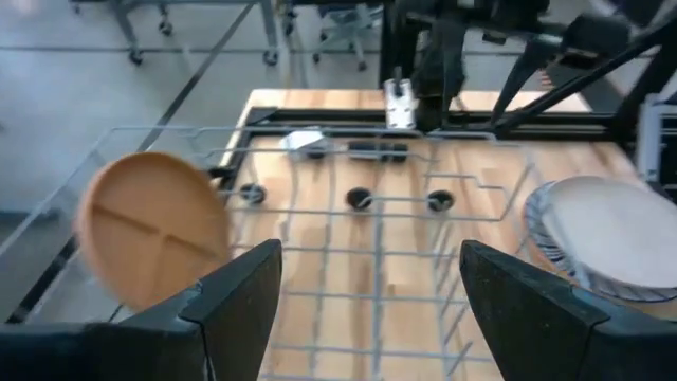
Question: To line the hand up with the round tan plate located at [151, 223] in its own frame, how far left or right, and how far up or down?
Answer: Left: 0.208 m, down: 0.095 m.

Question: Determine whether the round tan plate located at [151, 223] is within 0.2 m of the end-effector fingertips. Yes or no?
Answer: No.

